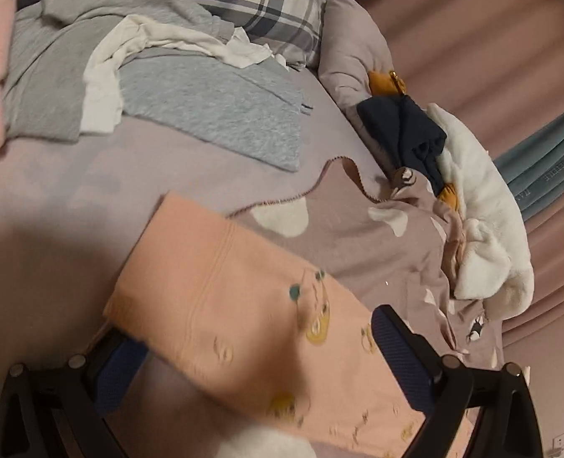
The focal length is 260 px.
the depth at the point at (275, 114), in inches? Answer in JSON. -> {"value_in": 8.9}
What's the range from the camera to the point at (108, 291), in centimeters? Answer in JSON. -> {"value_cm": 8.2}
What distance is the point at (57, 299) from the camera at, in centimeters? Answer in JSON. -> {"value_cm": 6.5}
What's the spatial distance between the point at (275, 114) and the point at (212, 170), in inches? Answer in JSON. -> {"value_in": 4.1}
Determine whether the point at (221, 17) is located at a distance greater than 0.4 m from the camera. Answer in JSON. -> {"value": false}
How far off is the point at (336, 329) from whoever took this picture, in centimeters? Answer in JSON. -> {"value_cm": 16.3}
